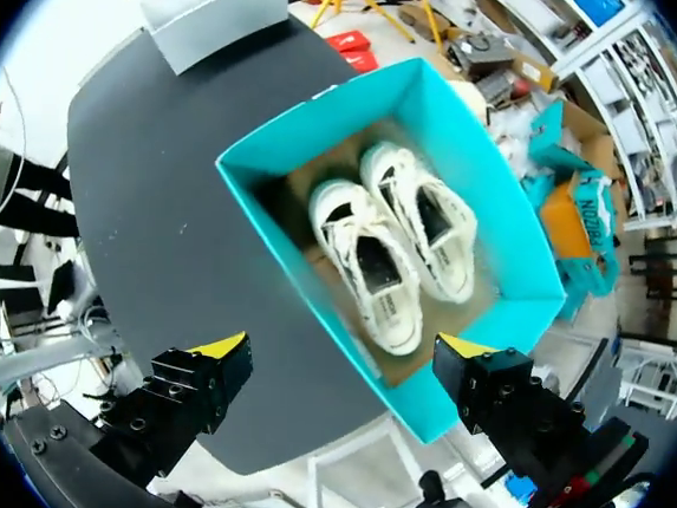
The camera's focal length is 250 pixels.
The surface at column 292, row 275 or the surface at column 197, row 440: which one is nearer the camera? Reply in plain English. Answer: The surface at column 292, row 275 sits closer.
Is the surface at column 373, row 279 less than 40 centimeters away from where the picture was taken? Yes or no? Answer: yes
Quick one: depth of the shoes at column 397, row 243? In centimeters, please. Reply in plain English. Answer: 28.8 centimeters from the camera.
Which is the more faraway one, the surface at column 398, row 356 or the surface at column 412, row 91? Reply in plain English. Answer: That's the surface at column 398, row 356.
